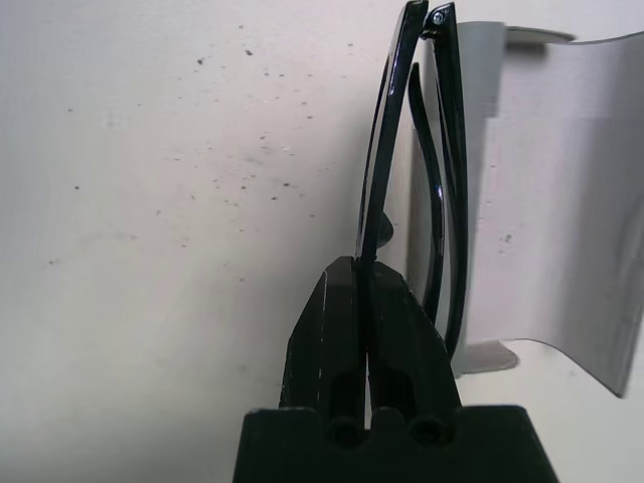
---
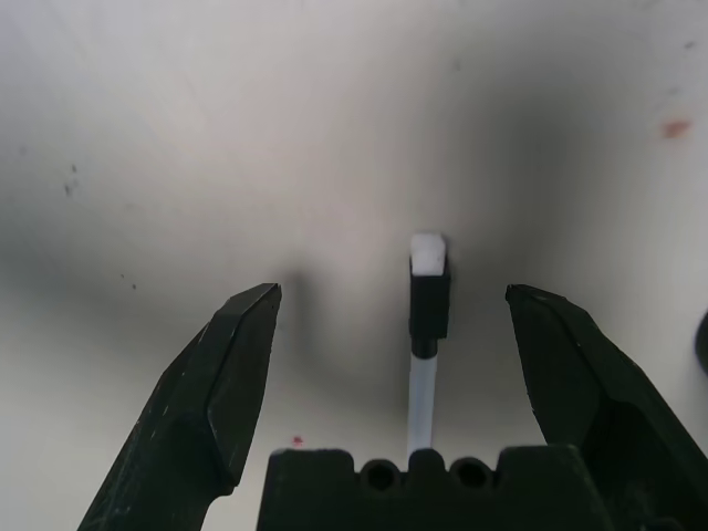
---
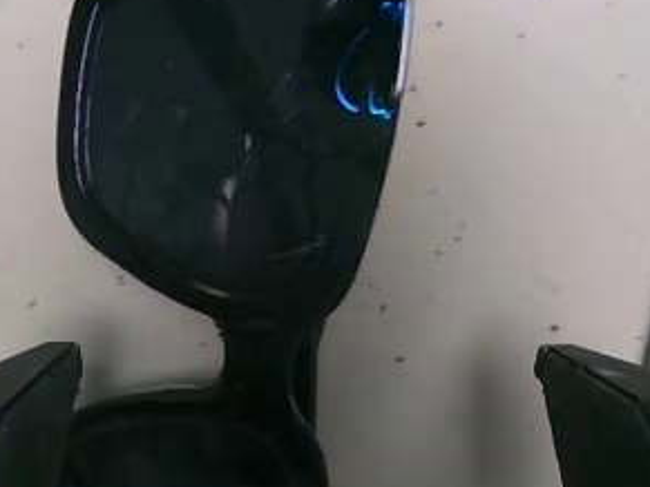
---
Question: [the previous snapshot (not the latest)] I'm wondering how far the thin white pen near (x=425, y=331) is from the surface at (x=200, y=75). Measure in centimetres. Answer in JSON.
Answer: {"result_cm": 8.9}

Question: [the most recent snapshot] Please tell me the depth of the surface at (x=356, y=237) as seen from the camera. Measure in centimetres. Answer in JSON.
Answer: {"result_cm": 12.7}

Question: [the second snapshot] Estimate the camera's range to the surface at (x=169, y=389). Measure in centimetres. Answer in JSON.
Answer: {"result_cm": 8.1}

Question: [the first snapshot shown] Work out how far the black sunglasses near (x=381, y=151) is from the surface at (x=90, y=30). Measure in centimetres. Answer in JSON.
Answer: {"result_cm": 12.3}

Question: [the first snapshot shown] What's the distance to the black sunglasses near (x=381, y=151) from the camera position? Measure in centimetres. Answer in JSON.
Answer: {"result_cm": 10.9}

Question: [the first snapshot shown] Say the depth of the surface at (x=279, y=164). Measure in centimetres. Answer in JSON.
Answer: {"result_cm": 17.3}

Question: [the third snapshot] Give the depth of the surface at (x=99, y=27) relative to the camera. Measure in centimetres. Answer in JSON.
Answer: {"result_cm": 12.9}

